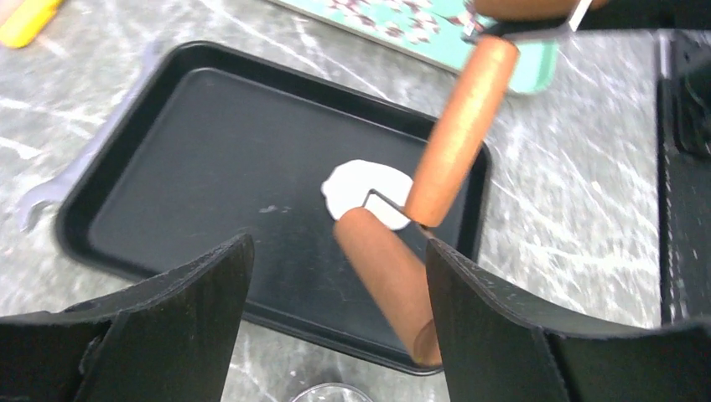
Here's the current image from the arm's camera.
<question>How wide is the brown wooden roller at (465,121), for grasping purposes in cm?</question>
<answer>about 2.2 cm</answer>
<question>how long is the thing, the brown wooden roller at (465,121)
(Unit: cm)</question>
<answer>about 8.9 cm</answer>
